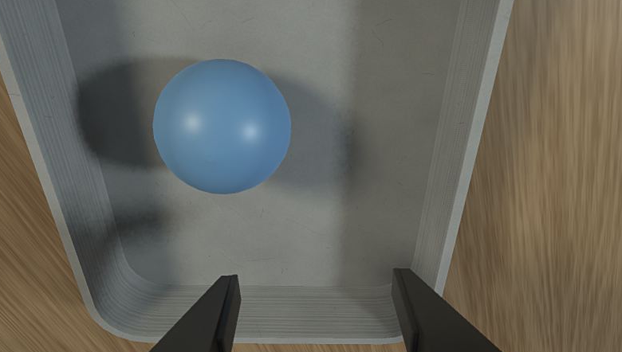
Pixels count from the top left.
How much farther into the scene does the tray @ (338, 181) lie than the point at (323, 8)?
a: 5.8 inches b: 3.2 inches c: 1.7 inches
c
The point at (273, 282) is how far from the camera?
a: 10.1 inches b: 5.5 inches
a
is the ball @ (222, 126) more distant from the lens than the point at (430, 162)
a: Yes b: No
b
Guess how far the point at (575, 115) is from the lens.
a: 8.0 inches b: 4.9 inches c: 13.2 inches d: 21.8 inches
a
Judge whether the point at (413, 156) lies more than 20 inches away from the camera.
a: No b: Yes
a
